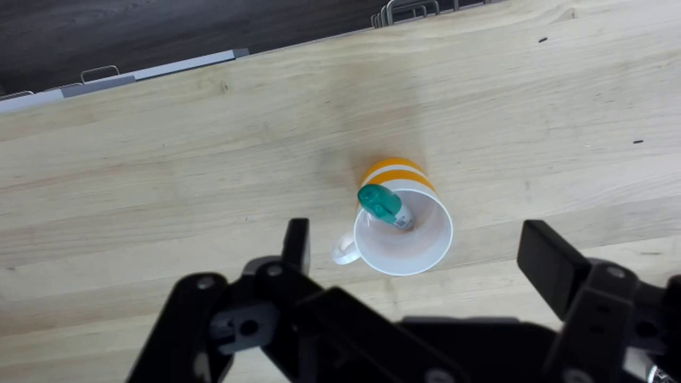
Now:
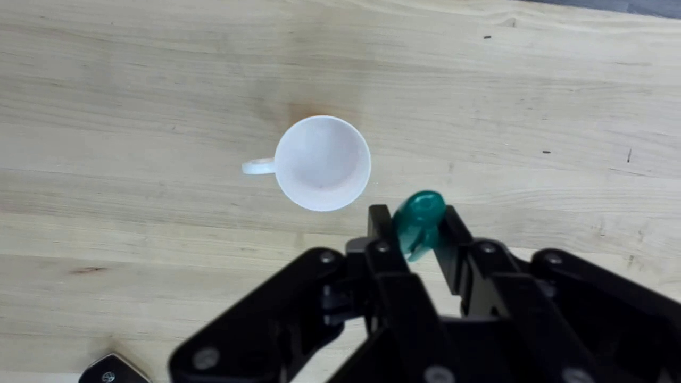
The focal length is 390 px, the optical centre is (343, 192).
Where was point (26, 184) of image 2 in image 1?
[145, 292]
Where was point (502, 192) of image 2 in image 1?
[591, 194]
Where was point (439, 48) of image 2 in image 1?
[488, 69]
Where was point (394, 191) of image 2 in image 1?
[470, 222]
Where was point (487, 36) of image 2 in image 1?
[542, 39]
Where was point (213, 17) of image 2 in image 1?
[249, 111]
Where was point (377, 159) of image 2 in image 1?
[446, 196]
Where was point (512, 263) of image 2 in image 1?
on the gripper
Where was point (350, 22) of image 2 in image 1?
[384, 73]
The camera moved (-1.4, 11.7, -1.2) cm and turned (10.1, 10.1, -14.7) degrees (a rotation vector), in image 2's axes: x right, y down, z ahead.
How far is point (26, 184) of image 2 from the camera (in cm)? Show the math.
Match in image 1: (145, 292)
Lens distortion: small
With the camera's turn undone = (145, 292) rotated by (-10.1, -10.1, 14.7) degrees = (1, 312)
Shift in y = 312 - 184 = 128 px
Pixels from centre = 312 - 192 = 120 px
Depth = (focal length * move down - pixels from centre * move ahead) / shift = (390 * 11.7 - 120 * (-1.2)) / 128 = (4563 - (-144)) / 128 = 4707 / 128 = 36.8 cm
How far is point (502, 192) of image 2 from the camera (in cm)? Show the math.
Match in image 1: (591, 194)
Lens distortion: small
With the camera's turn undone = (591, 194) rotated by (-10.1, -10.1, 14.7) degrees = (493, 311)
Shift in y = 311 - 192 = 119 px
Pixels from centre = 311 - 192 = 119 px
Depth = (focal length * move down - pixels from centre * move ahead) / shift = (390 * 11.7 - 119 * (-1.2)) / 119 = (4563 - (-142.8)) / 119 = 4705.8 / 119 = 39.5 cm
